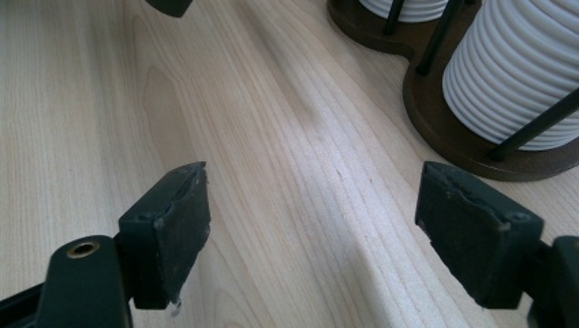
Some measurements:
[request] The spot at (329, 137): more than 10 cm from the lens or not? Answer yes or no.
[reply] Yes
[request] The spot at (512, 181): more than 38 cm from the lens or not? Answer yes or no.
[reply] No
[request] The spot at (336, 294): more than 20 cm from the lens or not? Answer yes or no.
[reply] No
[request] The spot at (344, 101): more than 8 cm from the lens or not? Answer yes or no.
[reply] Yes
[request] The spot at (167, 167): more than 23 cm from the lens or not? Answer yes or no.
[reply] No
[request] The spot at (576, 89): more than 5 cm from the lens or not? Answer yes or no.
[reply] Yes
